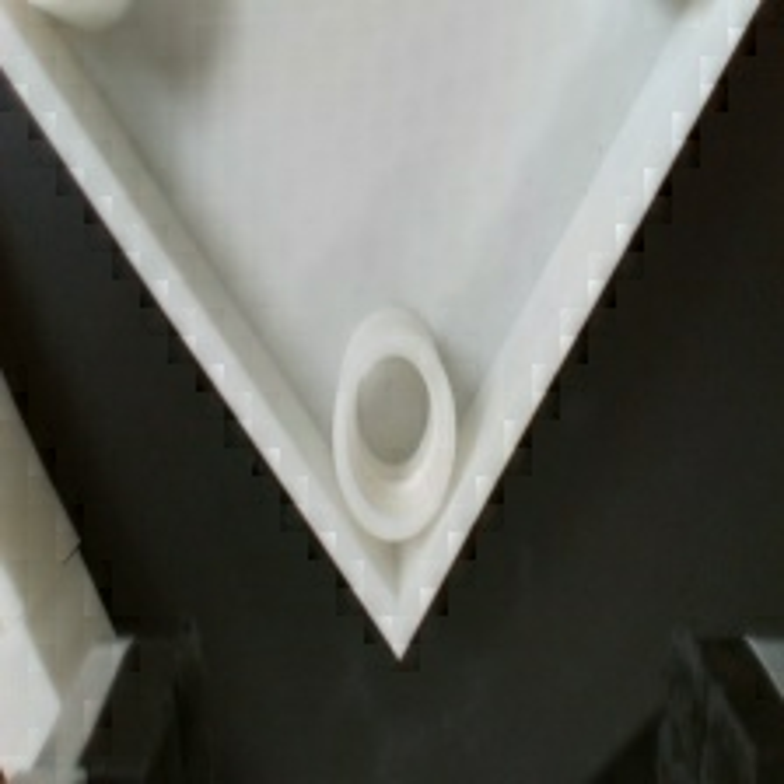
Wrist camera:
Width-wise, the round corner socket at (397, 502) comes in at 3 cm.
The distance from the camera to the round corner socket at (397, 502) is 16 cm.
